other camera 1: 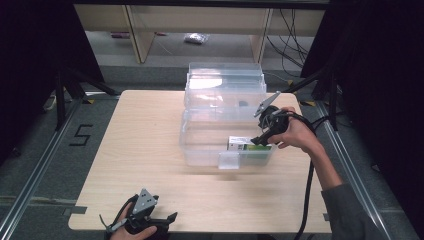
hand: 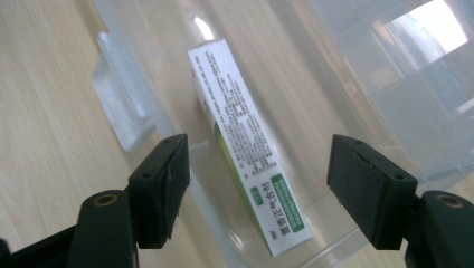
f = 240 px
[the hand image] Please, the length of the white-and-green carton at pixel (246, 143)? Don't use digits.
Fourteen centimetres
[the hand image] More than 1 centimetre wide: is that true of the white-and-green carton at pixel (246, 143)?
Yes
